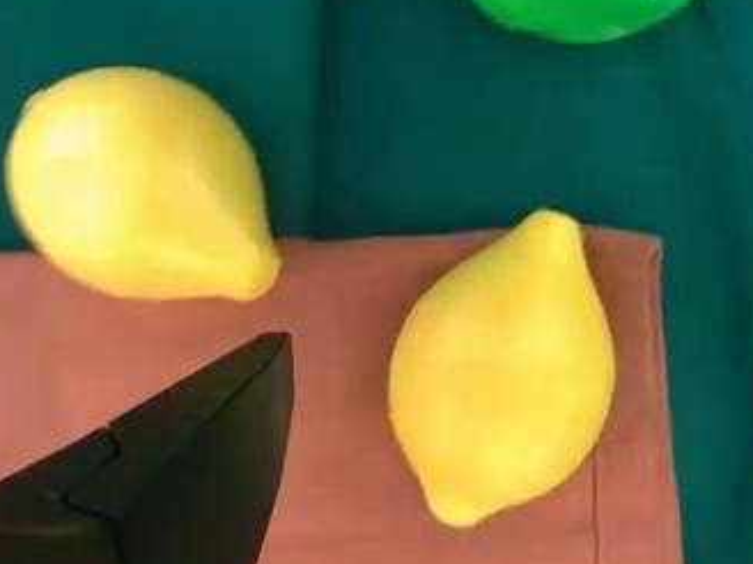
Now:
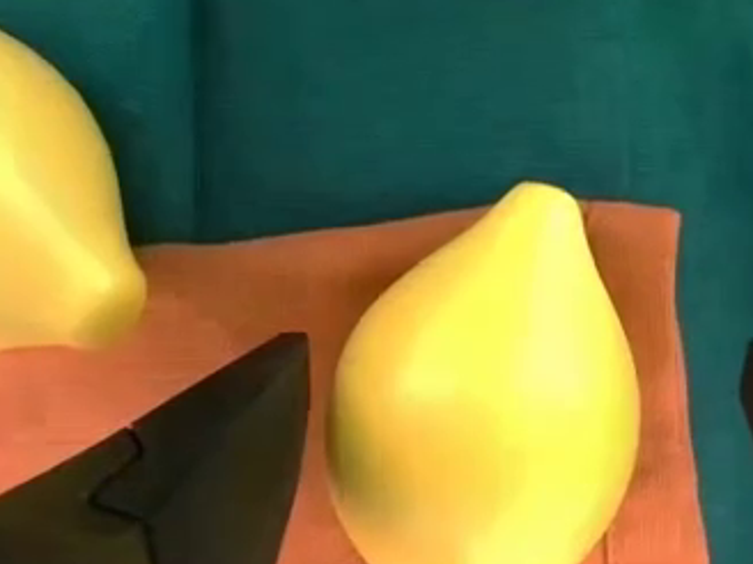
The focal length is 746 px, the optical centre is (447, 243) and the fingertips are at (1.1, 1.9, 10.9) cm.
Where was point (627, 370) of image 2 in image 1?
[608, 349]
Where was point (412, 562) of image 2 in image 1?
[444, 476]
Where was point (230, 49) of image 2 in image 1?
[344, 105]
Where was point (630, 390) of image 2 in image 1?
[609, 364]
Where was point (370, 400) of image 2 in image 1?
[420, 358]
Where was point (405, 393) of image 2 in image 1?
[445, 355]
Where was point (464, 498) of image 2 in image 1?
[485, 433]
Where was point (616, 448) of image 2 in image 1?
[596, 404]
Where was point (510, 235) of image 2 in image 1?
[526, 247]
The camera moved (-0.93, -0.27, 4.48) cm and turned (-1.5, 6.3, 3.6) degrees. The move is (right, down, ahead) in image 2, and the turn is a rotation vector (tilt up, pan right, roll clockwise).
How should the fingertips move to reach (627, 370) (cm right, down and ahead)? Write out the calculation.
In image 1: (608, 349)
Lens distortion: small
Corrected for the turn = (608, 349) rotated by (1.5, -6.3, -3.6) degrees = (529, 320)
Disparity in x = 529 - 627 = -98 px
Pixels from centre = 529 - 447 = 82 px
Depth = (focal length * move right - pixels from centre * move ahead) / disparity = (746 * (-0.93) - 82 * 4.48) / (-98) = (-693.78 - 367.36) / (-98) = -1061.14 / (-98) = 10.8 cm
Right of the camera = (x - centre x) * depth / focal length = (627 - 447) * 10.8 / 746 = 2.6 cm
Down from the camera = (y - centre y) * depth / focal length = (370 - 243) * 10.8 / 746 = 1.8 cm
From the fingertips = (right, down, depth) - fingertips = (2.6, 1.8, 10.8) - (1.1, 1.9, 10.9) = (1.5, -0.1, -0.1) cm
Between the fingers? yes
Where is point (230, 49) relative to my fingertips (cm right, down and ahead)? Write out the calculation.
In image 1: (344, 105)
Lens distortion: small
Corrected for the turn = (344, 105) rotated by (1.5, -6.3, -3.6) degrees = (249, 91)
Disparity in y = 91 - 49 = 42 px
Pixels from centre = 91 - 243 = -152 px
Depth = (focal length * move down - pixels from centre * move ahead) / disparity = (746 * (-0.27) - (-152) * 4.48) / 42 = (-201.42 - (-680.96)) / 42 = 479.54 / 42 = 11.4 cm
Right of the camera = (x - centre x) * depth / focal length = (230 - 447) * 11.4 / 746 = -3.3 cm
Down from the camera = (y - centre y) * depth / focal length = (49 - 243) * 11.4 / 746 = -3.0 cm
From the fingertips = (right, down, depth) - fingertips = (-3.3, -3.0, 11.4) - (1.1, 1.9, 10.9) = (-4.4, -4.9, 0.5) cm
Between the fingers? no
